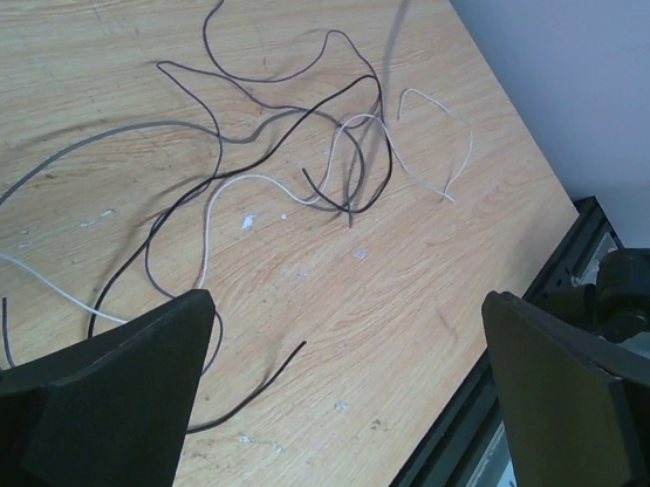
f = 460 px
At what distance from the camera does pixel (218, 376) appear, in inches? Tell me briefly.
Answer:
Measured from the camera, pixel (218, 376) is 12.9 inches away.
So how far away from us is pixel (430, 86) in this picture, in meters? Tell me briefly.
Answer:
Pixel (430, 86) is at a depth of 0.597 meters.
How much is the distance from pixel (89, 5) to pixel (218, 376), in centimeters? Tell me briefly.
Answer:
Measured in 3D, the distance from pixel (89, 5) to pixel (218, 376) is 30.6 centimeters.
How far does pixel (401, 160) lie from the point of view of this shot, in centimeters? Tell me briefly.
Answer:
Pixel (401, 160) appears at a camera distance of 51.3 centimeters.
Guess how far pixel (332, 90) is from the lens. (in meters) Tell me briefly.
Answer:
The distance between the lens and pixel (332, 90) is 0.491 meters.
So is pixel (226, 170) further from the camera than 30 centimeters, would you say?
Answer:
Yes
